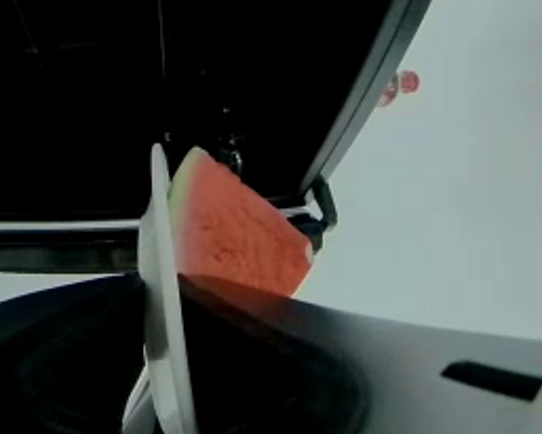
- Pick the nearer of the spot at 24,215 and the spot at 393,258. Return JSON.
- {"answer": "spot at 24,215"}
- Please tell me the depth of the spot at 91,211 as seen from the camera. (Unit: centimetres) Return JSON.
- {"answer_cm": 34}
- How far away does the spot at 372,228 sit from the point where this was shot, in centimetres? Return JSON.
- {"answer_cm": 76}
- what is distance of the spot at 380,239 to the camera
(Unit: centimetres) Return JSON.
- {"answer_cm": 77}
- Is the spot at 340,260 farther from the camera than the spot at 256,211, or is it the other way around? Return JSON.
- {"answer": "spot at 340,260"}
